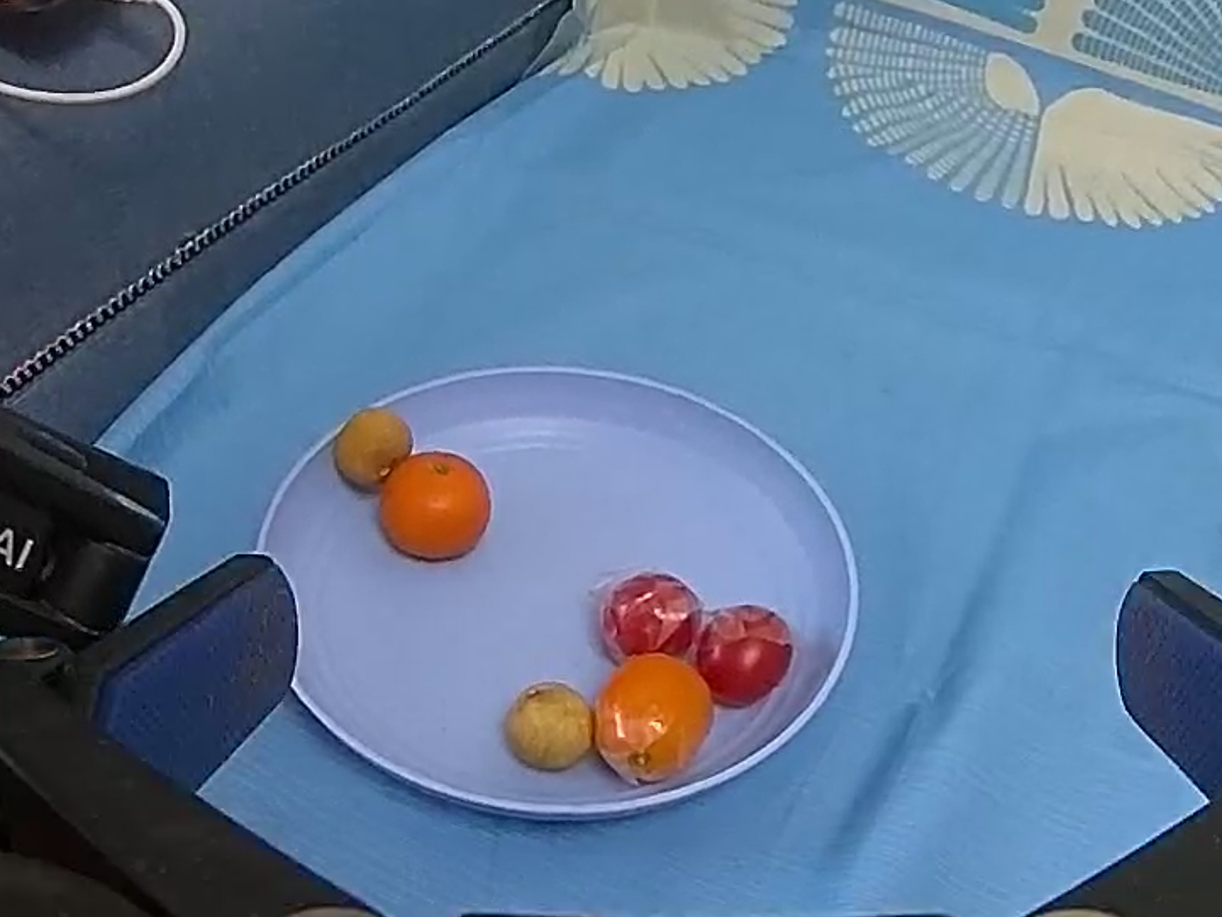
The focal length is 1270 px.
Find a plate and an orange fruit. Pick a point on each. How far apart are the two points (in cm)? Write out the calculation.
Plate: at (611, 475), depth ≈ 46.5 cm
Orange fruit: at (431, 499), depth ≈ 41.8 cm
Gap in the image plane ≈ 5.8 cm
Depth gap = 46.5 - 41.8 = 4.7 cm
Total distance = sqrt(gap in the image plane^2 + depth gap^2) = sqrt(5.8^2 + 4.7^2) = 7.5 cm
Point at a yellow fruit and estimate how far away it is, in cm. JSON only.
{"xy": [375, 438], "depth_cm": 43.1}
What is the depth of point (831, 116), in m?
0.735
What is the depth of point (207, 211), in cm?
50.3
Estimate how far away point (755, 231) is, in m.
0.633
